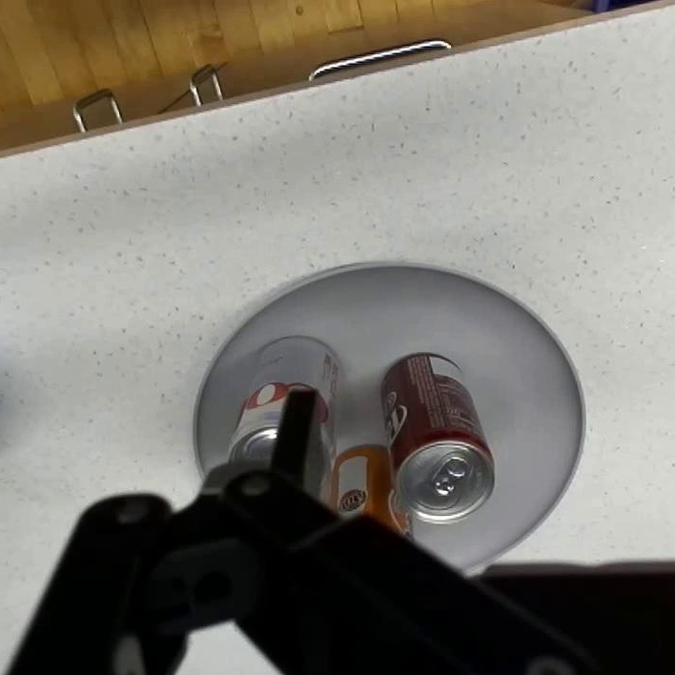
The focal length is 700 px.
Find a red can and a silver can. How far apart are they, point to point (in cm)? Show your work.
Red can: at (434, 410), depth ≈ 38.8 cm
Silver can: at (295, 367), depth ≈ 40.9 cm
Offset across the image ≈ 8.3 cm
Depth offset = 40.9 - 38.8 = 2.1 cm
Straight-line distance = √(offset across the image² + depth offset²) = √(8.3² + 2.1²) = 8.6 cm
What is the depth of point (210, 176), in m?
0.402
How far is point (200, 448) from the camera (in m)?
0.477
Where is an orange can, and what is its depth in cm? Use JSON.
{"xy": [363, 481], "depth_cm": 45.0}
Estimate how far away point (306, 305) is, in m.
0.434
